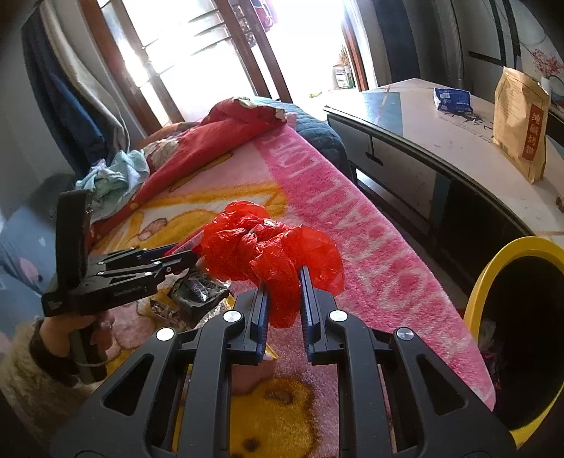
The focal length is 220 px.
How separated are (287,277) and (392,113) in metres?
0.789

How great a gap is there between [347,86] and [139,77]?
7.819 feet

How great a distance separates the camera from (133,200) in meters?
0.435

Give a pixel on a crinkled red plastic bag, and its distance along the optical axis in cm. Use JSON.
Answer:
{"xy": [268, 247], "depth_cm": 10.8}

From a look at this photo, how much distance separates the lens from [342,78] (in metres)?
2.283

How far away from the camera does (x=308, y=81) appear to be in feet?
7.424

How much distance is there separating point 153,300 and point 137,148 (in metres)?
1.260

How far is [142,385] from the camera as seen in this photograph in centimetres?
4.6

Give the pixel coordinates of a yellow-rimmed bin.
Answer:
(494,274)

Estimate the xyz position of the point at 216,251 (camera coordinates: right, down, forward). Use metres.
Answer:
(-0.046, 0.019, 0.146)

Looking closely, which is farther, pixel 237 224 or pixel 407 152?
pixel 407 152

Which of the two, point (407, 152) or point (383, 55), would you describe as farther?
point (383, 55)

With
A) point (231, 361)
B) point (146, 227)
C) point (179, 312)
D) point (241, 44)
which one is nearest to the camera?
point (231, 361)

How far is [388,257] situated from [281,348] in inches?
4.71

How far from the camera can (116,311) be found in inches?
9.42

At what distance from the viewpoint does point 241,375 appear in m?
0.146

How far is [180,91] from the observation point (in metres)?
1.199

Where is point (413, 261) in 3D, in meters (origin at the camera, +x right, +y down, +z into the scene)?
(0.115, 0.032, 0.164)

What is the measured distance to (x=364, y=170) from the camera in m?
0.862
